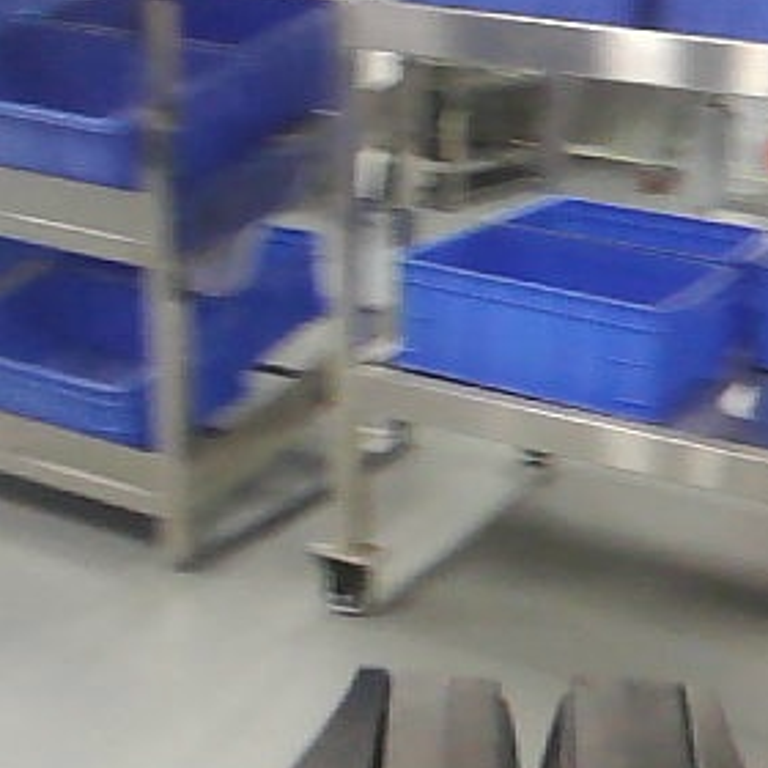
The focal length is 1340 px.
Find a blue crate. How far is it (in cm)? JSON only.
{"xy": [613, 327], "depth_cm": 182.8}
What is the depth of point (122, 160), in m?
2.026
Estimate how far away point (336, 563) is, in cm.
196.8
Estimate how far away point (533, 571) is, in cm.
212.1
